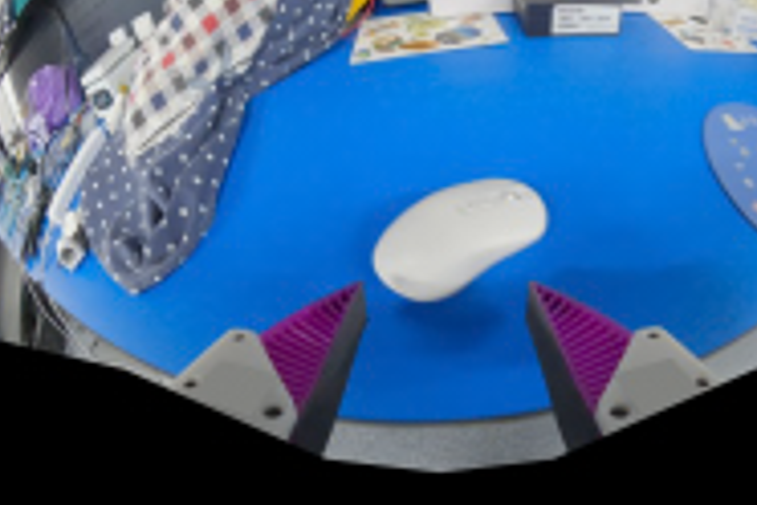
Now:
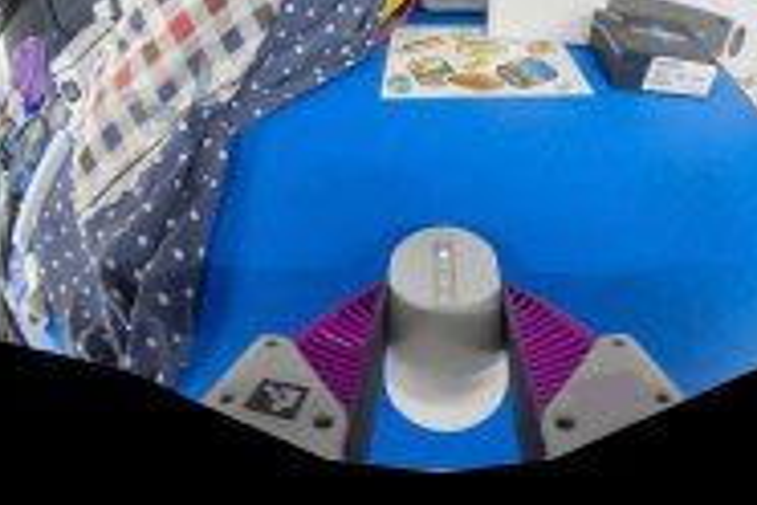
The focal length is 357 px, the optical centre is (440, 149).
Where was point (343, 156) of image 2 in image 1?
[324, 99]
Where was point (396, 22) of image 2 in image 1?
[363, 16]
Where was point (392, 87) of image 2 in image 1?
[358, 56]
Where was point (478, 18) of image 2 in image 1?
[424, 5]
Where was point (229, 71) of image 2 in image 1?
[244, 52]
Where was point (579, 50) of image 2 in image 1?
[505, 17]
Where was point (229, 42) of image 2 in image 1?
[243, 33]
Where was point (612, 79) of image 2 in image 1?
[525, 29]
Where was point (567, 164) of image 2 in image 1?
[478, 84]
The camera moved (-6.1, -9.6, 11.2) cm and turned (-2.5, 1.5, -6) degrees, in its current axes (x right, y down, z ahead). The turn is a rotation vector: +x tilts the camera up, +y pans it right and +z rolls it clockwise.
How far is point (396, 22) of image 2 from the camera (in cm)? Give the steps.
In image 1: (363, 16)
Lens distortion: too large to triangulate
Depth by eye ≈ 42.6 cm
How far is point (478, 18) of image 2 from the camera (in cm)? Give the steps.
In image 1: (424, 5)
Lens distortion: too large to triangulate
Depth by eye ≈ 44.9 cm
